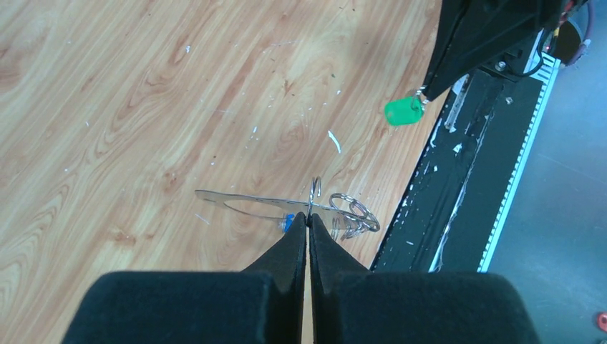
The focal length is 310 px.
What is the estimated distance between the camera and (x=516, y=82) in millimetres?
439

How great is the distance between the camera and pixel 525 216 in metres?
0.401

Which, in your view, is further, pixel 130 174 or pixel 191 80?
pixel 191 80

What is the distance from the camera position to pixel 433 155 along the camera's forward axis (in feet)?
1.358

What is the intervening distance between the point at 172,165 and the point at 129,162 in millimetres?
55

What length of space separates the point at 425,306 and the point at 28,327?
48.5cm

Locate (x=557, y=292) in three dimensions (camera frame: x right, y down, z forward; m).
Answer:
(0.312, 0.147, 0.382)

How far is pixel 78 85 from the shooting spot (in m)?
0.411

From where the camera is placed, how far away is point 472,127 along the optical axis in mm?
425

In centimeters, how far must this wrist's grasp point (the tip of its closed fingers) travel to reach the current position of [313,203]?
23.3

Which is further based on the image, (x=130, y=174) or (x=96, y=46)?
(x=96, y=46)

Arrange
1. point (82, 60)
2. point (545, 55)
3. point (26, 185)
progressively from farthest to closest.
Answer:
point (545, 55)
point (82, 60)
point (26, 185)

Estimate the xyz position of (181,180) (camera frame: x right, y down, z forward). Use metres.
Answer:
(-0.162, 0.006, 0.391)

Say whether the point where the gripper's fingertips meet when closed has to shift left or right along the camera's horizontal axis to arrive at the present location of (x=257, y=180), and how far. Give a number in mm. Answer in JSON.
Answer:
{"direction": "left", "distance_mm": 65}

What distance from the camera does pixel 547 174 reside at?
41.5 centimetres

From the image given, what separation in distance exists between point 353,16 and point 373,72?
9.5cm

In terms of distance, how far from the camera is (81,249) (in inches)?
14.51

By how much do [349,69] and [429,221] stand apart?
0.233 meters

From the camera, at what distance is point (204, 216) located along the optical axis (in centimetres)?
38.3

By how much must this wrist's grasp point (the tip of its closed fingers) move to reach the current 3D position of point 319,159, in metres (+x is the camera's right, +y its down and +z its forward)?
(0.015, -0.039, 0.256)

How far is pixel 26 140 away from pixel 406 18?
545 millimetres

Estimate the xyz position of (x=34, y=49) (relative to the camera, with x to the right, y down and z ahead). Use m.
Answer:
(-0.376, -0.173, 0.420)

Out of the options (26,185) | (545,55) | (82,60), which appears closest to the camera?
(26,185)

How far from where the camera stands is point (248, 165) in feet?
1.311

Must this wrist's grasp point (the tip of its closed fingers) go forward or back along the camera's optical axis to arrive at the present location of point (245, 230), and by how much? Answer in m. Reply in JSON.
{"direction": "forward", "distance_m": 0.233}

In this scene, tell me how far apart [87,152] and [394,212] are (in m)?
0.401

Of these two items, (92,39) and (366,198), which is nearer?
(366,198)
